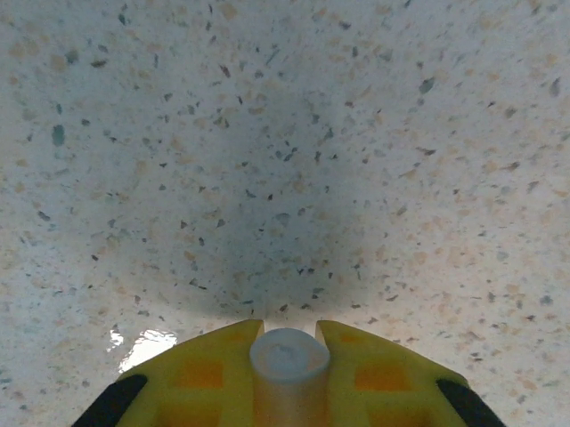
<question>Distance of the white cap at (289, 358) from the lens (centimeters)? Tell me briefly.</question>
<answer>It's about 6.9 cm away.</answer>
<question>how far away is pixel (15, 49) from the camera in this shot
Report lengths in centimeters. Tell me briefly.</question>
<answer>About 8.5 cm from the camera.</answer>
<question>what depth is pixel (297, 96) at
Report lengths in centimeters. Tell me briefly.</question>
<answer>Somewhere near 8.8 cm.</answer>
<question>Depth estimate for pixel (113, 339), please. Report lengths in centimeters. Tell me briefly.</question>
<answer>I'd estimate 10.3 cm.</answer>
